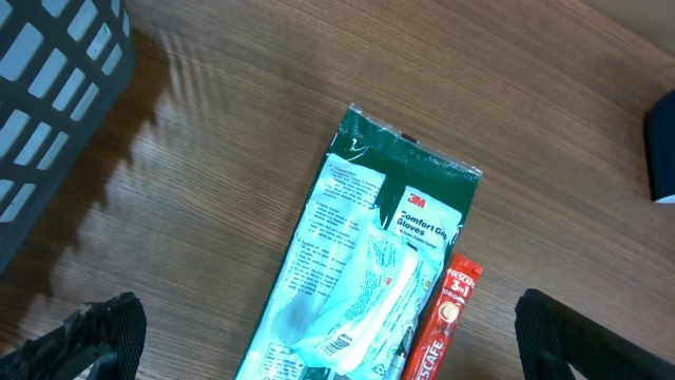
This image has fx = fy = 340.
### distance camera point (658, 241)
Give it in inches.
approximately 14.3 inches

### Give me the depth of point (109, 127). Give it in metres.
approximately 0.271 metres

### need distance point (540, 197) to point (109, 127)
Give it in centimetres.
approximately 39.6 centimetres

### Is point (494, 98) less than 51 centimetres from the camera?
yes

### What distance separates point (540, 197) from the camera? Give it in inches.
approximately 13.4 inches

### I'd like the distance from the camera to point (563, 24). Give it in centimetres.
approximately 37.5 centimetres

